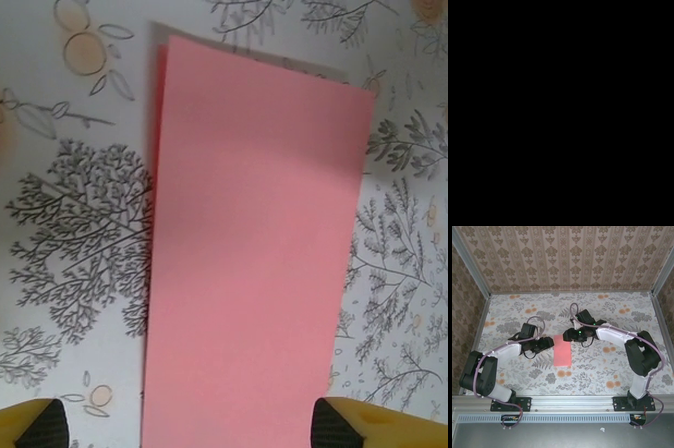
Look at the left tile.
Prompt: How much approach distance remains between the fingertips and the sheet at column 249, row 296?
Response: 78 millimeters

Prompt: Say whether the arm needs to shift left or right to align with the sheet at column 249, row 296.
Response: right

